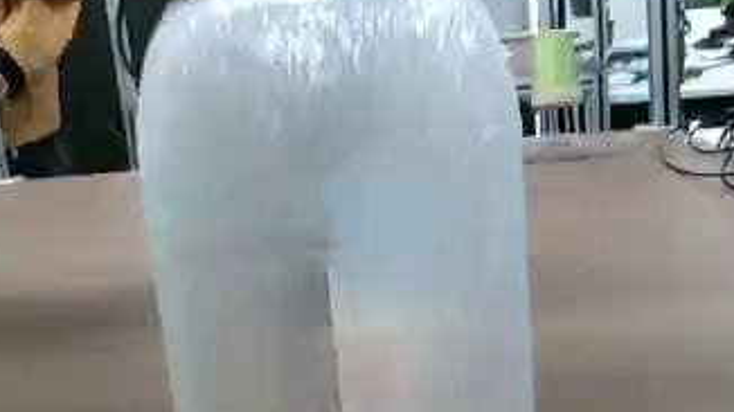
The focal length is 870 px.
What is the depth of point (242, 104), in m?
0.170
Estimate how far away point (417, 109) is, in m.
0.171
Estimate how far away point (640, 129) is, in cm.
144.3
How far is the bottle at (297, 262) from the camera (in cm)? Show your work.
Real size ≈ 8.1 cm
Opposite edges: (155, 269), (528, 252)
Size in the image = sqrt((528 - 155)^2 + (269 - 252)^2) = 373 px
Distance = focal length * real size / size in the image = 870 * 8.1 / 373 = 18.9 cm
